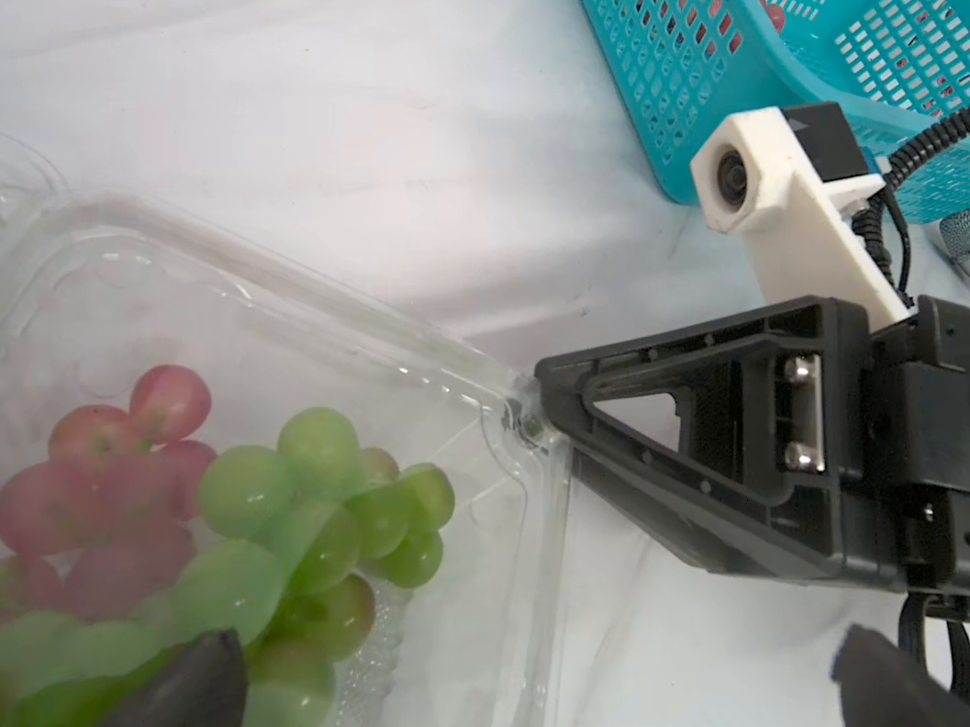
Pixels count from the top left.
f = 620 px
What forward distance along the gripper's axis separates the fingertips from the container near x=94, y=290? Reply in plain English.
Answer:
Around 0.103 metres forward.
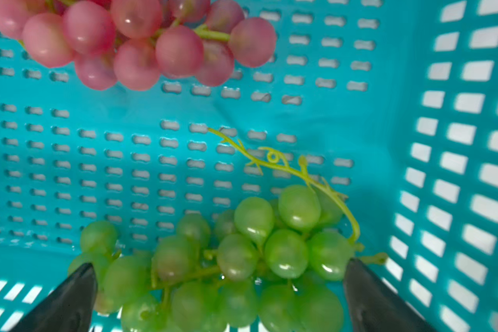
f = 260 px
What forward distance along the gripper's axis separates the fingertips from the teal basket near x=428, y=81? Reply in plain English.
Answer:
Around 0.052 metres forward.
